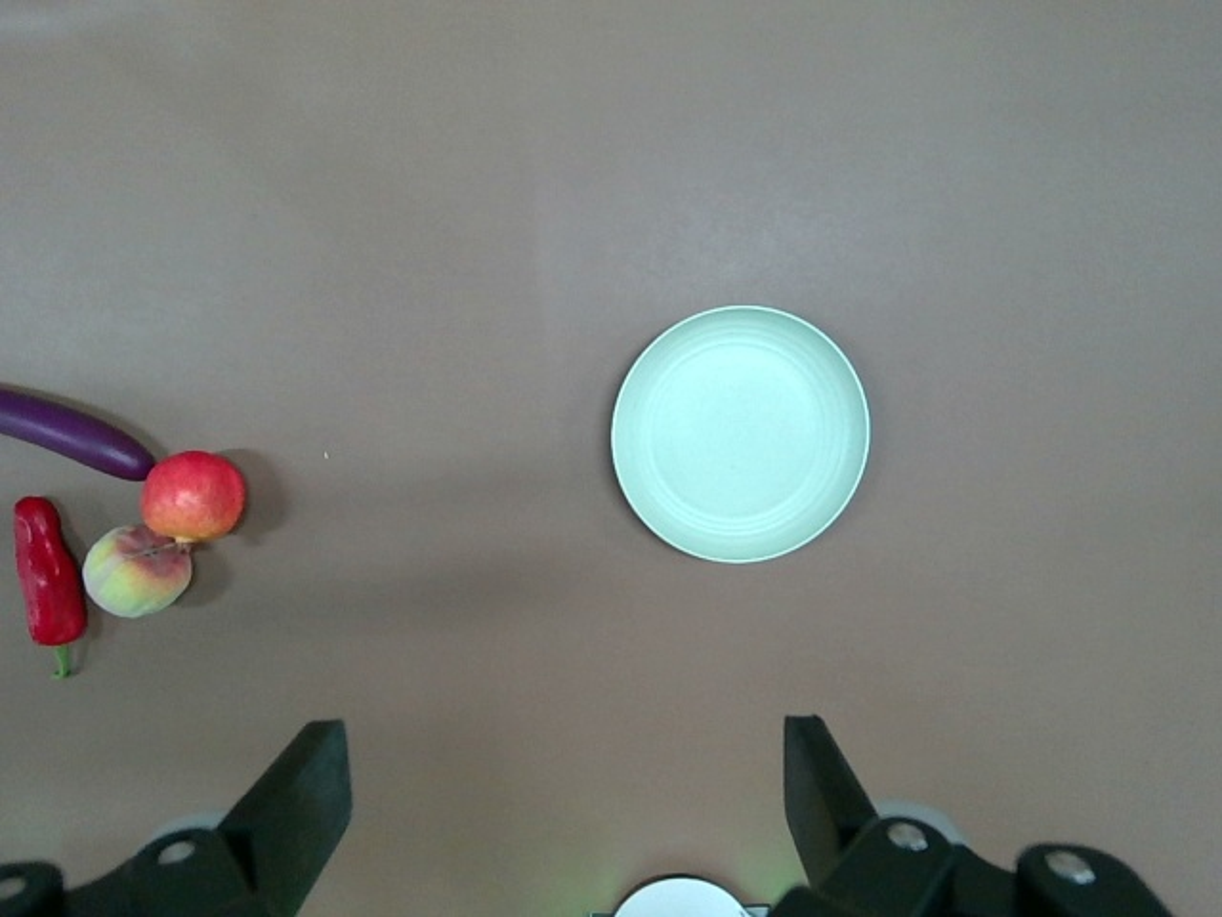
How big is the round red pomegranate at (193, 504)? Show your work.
Actual size ≈ 7.5 cm
Opposite edges: (193, 451), (193, 539)
Apparent size = 539 − 451 = 88 px
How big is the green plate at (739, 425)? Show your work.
Actual size ≈ 22.7 cm
Opposite edges: (611, 434), (869, 434)
Apparent size = 869 − 611 = 258 px
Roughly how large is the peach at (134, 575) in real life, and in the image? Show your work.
Actual size ≈ 7.6 cm
Opposite edges: (115, 614), (155, 534)
Apparent size = √((155 − 115)² + (614 − 534)²) = 89 px
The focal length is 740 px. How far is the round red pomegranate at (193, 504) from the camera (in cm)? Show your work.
Depth = focal length × actual size ÷ apparent size = 740 × 7.5 ÷ 88 = 63.1 cm
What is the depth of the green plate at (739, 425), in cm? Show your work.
Depth = focal length × actual size ÷ apparent size = 740 × 22.7 ÷ 258 = 65.1 cm
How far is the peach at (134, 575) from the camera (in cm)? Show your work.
Depth = focal length × actual size ÷ apparent size = 740 × 7.6 ÷ 89 = 63.2 cm
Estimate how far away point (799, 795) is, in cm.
13.6
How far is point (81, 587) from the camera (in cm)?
67.9
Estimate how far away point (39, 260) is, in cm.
64.9
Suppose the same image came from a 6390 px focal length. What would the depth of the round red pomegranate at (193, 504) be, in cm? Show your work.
Depth = focal length × actual size ÷ apparent size = 6390 × 7.5 ÷ 88 = 544.6 cm
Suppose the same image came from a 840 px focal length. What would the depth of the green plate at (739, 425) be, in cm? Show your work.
Depth = focal length × actual size ÷ apparent size = 840 × 22.7 ÷ 258 = 73.9 cm
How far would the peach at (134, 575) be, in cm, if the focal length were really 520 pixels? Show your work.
Depth = focal length × actual size ÷ apparent size = 520 × 7.6 ÷ 89 = 44.4 cm
